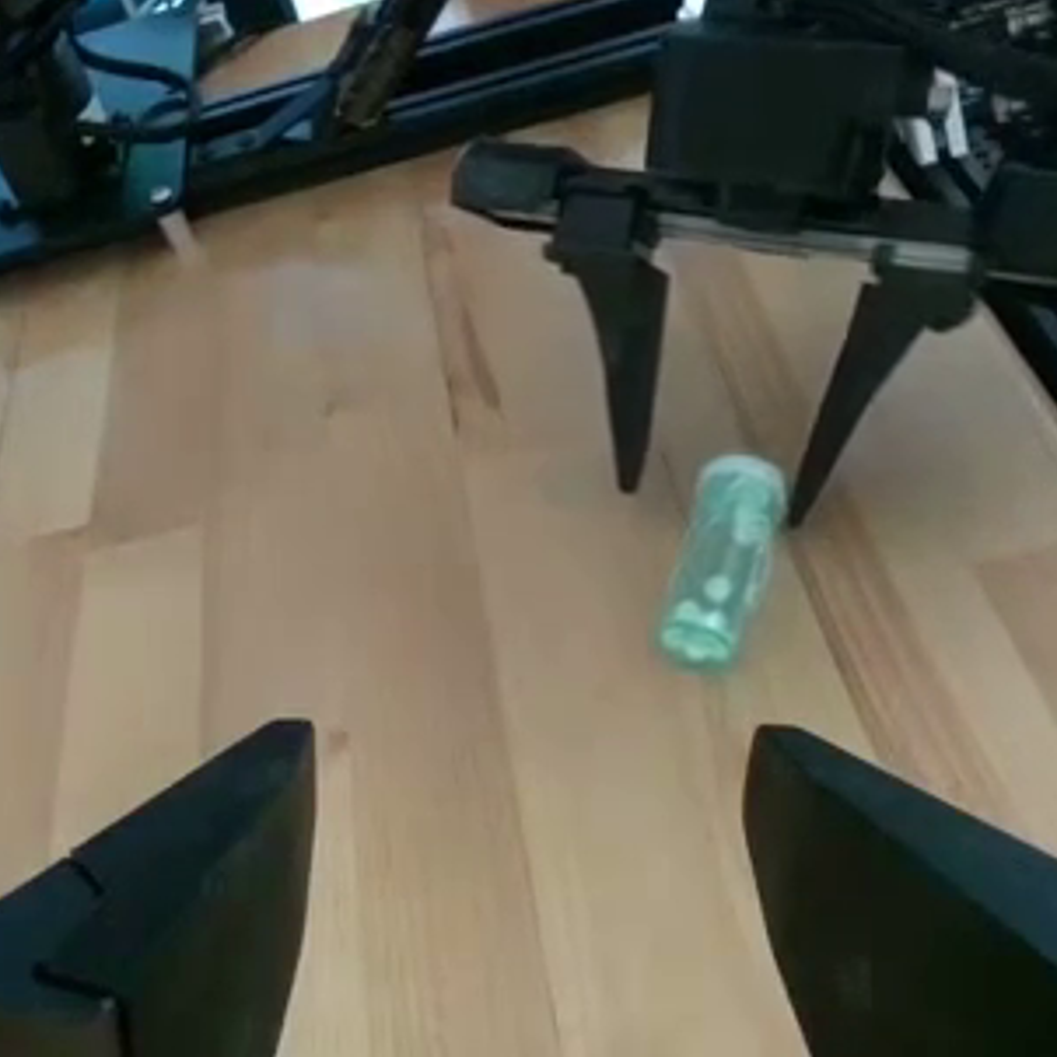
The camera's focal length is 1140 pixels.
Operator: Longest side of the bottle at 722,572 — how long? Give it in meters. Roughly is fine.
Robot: About 0.07m
